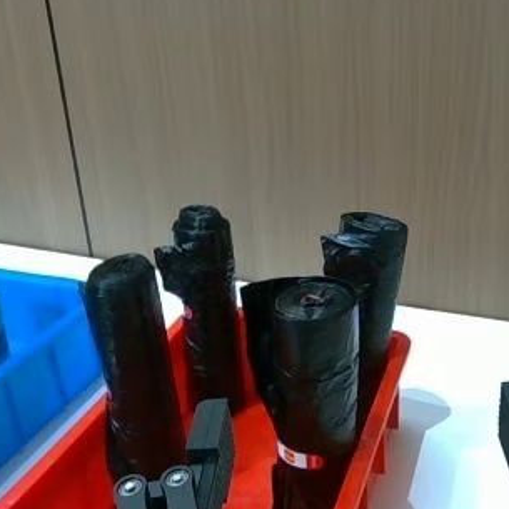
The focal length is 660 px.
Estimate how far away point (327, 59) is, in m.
0.595
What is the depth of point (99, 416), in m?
0.394
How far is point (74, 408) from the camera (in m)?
0.512
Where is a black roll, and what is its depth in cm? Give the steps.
Position in the image: (122, 302)
Opposite edges: (103, 371), (169, 362)
Apparent size = sqrt((169 - 103)^2 + (371 - 362)^2) = 67 px
True size ≈ 3.7 cm
Distance = focal length * true size / apparent size = 660 * 3.7 / 67 = 36.4 cm
